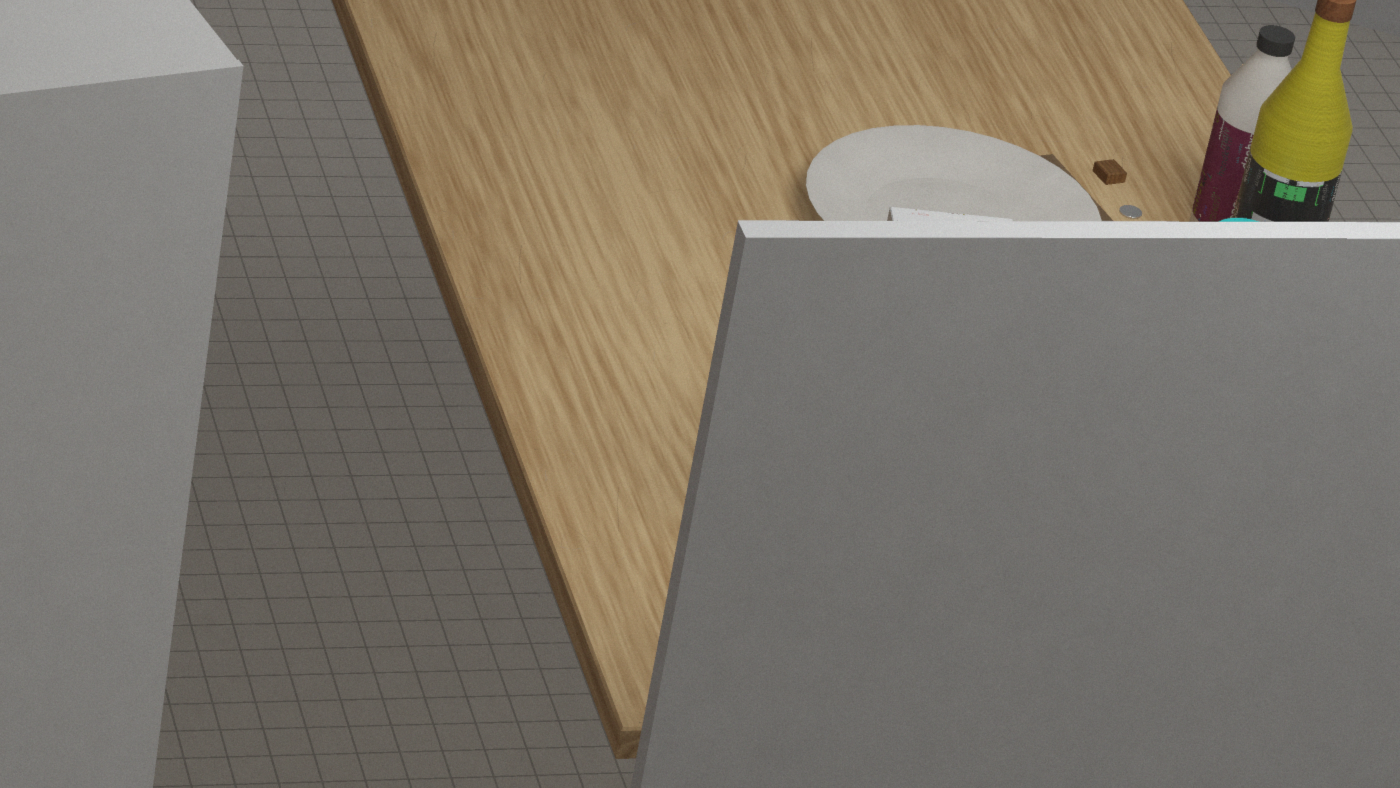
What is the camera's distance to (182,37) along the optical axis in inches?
120.86

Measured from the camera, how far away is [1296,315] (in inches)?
134.55

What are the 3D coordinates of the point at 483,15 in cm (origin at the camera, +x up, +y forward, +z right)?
(32.7, 442.1, -18.7)

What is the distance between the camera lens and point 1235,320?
3.407 metres

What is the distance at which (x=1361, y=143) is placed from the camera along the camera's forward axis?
6.238 metres

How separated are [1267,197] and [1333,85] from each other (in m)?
0.107

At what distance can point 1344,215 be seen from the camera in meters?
6.082

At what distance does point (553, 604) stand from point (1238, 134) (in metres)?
1.187

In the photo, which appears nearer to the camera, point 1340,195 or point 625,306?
point 625,306

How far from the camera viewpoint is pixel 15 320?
307.8 centimetres

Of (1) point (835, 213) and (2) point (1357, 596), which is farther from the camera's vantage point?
(1) point (835, 213)

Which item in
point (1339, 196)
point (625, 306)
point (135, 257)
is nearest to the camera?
point (135, 257)

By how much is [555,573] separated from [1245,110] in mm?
807

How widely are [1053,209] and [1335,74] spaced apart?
12.09 inches

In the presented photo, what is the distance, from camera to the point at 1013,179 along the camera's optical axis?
430.3 cm

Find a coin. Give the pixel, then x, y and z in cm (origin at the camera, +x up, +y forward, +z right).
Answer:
(1130, 211), at (15.4, 431.0, 36.3)

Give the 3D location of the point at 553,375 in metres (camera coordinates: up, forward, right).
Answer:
(0.014, 3.960, -0.114)

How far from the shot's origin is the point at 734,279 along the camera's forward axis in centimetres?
329.4
